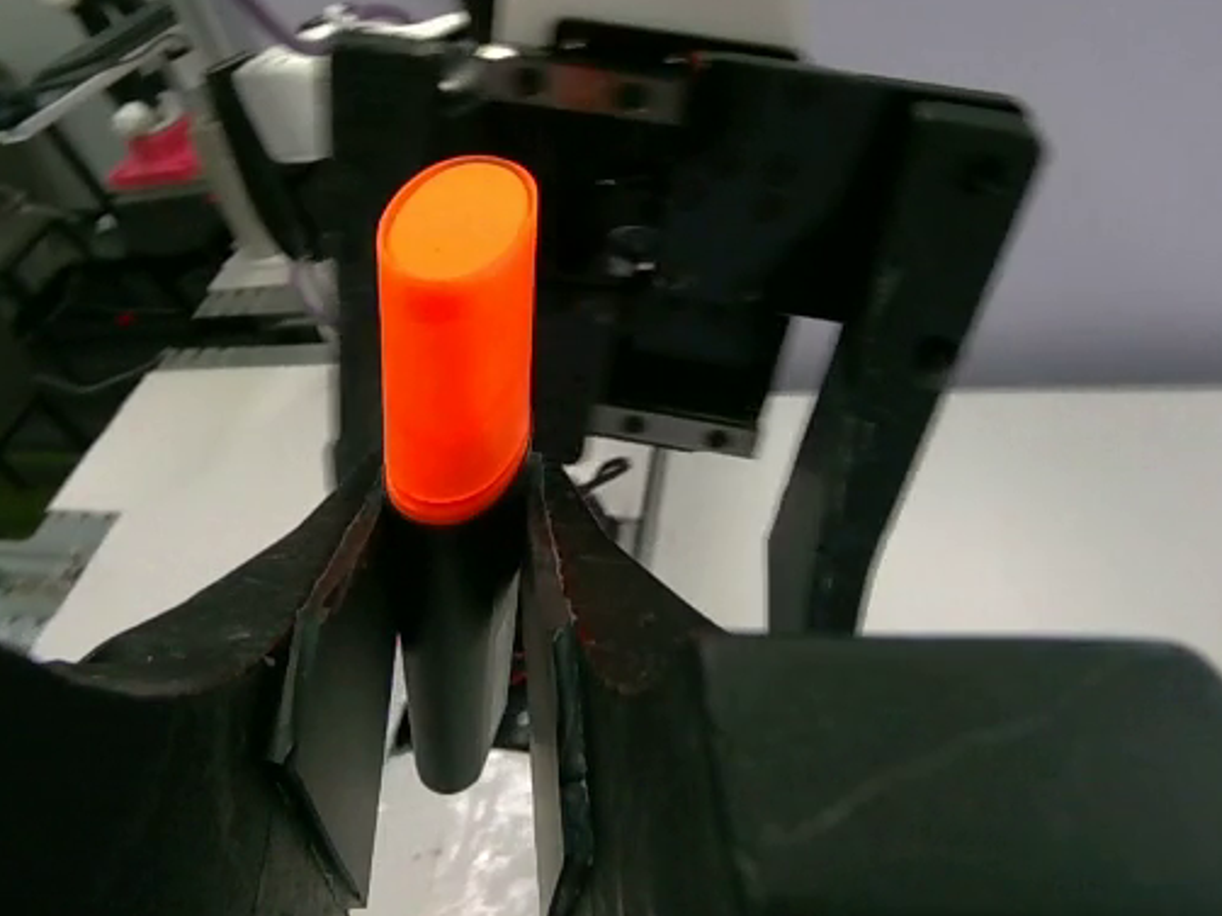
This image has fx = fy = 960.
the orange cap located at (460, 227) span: 0.045 m.
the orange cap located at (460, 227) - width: 0.018 m.
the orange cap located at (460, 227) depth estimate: 0.105 m.
